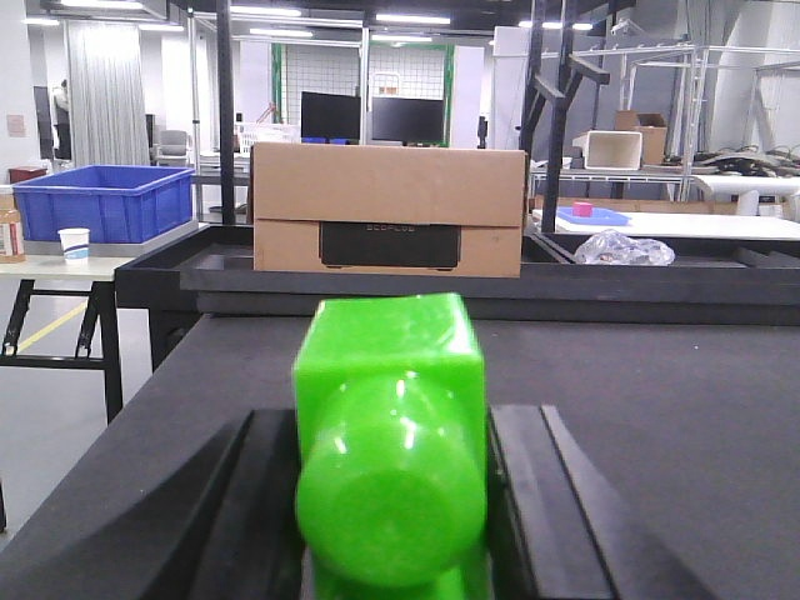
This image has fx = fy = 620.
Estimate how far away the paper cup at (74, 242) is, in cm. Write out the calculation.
Real size ~ 7.3 cm
Edges: (74, 228), (74, 259)
Size in pixels = 259 - 228 = 31 px
Depth = focal length * real size / size in pixels = 620 * 7.3 / 31 = 146.0 cm
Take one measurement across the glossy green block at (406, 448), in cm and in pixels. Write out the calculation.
Real size ~ 2.8 cm
Edges: (298, 451), (486, 446)
Size in pixels = sqrt((486 - 298)**2 + (451 - 446)**2) = 188 px
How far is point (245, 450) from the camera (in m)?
0.095
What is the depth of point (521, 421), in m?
0.100
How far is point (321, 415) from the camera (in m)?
0.092
